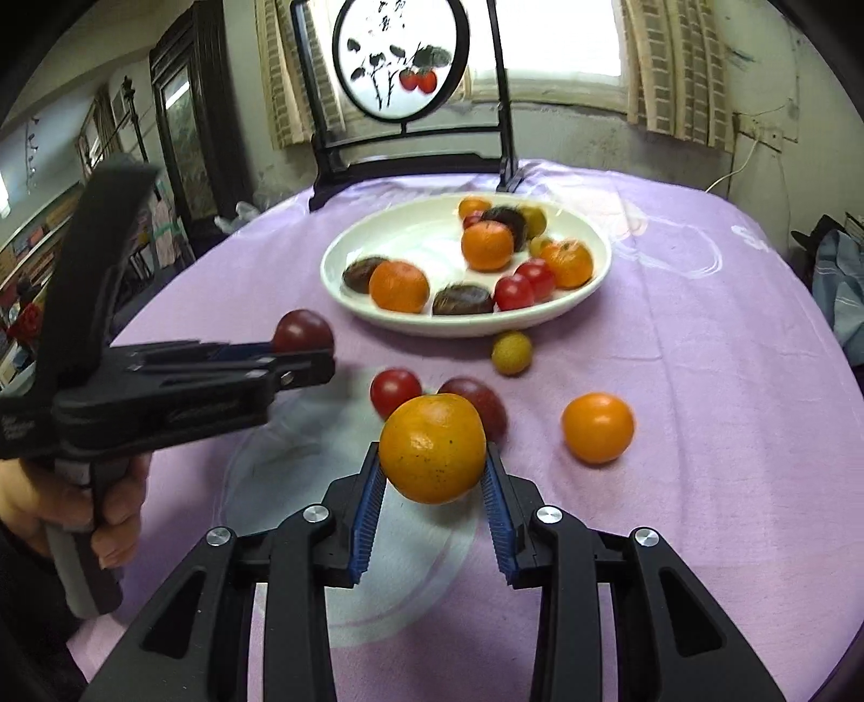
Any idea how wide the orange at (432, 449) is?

3.5 centimeters

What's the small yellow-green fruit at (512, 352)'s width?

2.6 centimeters

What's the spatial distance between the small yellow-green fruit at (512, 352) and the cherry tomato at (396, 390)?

7.1 centimeters

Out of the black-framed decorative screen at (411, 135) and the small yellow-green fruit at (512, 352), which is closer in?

the small yellow-green fruit

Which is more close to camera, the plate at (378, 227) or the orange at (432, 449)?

the orange

